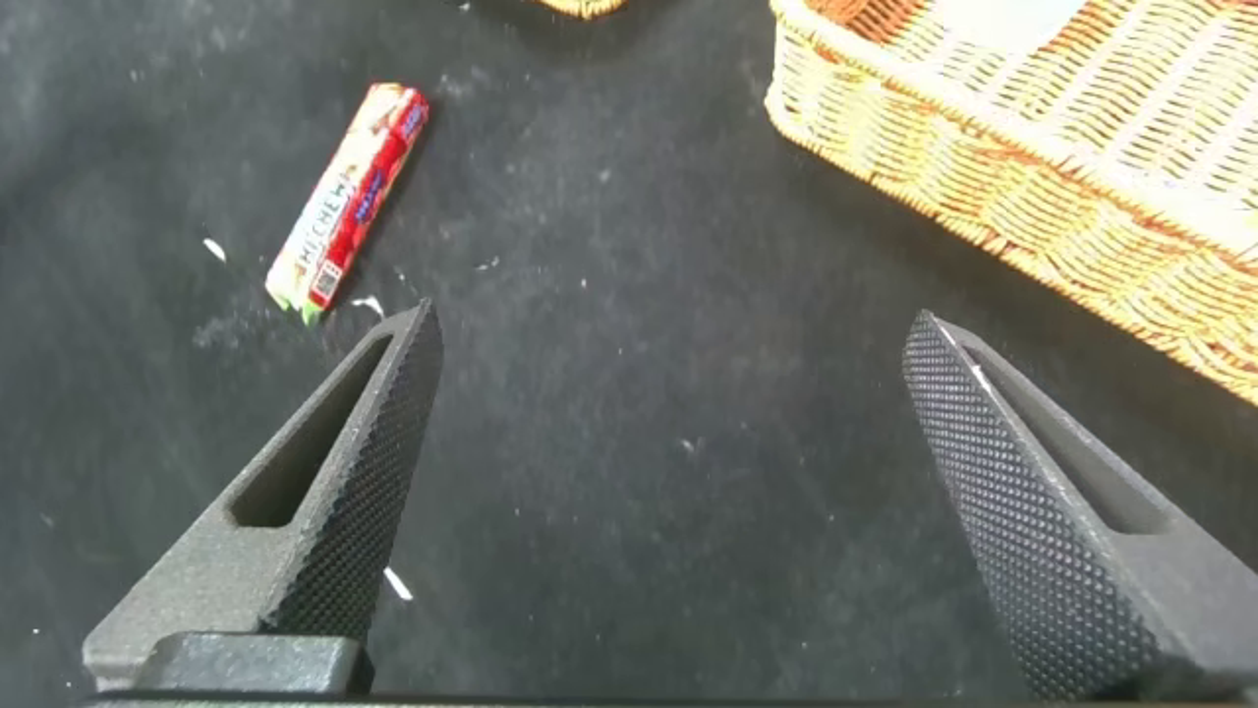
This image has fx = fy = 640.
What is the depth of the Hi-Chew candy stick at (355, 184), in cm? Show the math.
Physical span ≈ 13.1 cm
Edges: (288, 308), (407, 89)
Apparent span = √((407 - 288)² + (308 - 89)²) = 249 px
Depth = focal length · physical span / apparent span = 640 · 13.1 / 249 = 33.7 cm
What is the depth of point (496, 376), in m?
0.291
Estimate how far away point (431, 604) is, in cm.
26.2
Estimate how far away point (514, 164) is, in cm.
32.9
